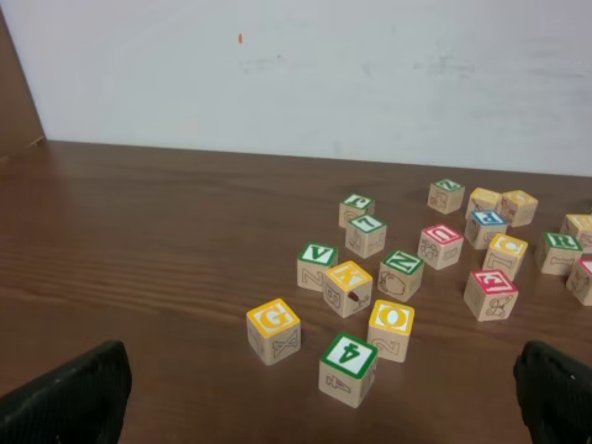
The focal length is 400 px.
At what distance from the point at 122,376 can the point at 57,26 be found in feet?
2.184

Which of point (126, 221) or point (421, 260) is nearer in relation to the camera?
point (421, 260)

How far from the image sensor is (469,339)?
307 mm

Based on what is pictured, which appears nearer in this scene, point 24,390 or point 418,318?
point 24,390

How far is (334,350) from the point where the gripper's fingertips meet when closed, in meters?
0.180

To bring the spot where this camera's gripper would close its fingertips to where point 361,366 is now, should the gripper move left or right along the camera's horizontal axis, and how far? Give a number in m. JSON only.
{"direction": "right", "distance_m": 0.037}

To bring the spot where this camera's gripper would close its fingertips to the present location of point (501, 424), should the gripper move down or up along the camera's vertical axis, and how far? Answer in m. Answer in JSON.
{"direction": "down", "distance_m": 0.097}

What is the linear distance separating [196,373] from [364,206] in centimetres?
23.6

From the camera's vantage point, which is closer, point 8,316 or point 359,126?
point 8,316

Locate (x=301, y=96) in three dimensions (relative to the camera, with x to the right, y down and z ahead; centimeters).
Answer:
(0.9, -18.1, 58.0)

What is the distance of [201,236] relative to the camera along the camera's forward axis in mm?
439

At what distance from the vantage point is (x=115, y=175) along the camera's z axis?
1.874ft

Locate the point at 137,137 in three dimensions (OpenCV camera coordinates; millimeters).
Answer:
(-256, -137, 664)

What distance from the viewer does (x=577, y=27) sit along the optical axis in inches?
18.60

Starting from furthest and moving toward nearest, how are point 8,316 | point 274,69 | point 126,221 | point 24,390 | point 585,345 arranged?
point 274,69, point 126,221, point 8,316, point 585,345, point 24,390

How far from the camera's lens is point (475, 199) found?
0.444 metres

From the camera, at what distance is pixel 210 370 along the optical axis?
290mm

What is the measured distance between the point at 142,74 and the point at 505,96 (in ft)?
1.708

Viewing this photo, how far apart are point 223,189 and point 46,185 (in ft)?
0.781

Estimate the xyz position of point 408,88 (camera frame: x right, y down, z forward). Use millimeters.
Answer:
(156, -185, 546)

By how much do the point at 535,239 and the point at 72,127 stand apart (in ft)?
2.300

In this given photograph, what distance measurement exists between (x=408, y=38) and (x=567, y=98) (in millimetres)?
230

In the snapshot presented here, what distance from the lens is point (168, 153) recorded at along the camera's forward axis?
642 mm

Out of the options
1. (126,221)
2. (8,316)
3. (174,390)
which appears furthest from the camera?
(126,221)

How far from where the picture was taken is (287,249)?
41.5 cm

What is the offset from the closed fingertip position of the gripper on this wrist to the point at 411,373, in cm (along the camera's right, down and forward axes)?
(7.8, 7.5, 18.8)

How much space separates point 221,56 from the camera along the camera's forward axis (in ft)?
1.878
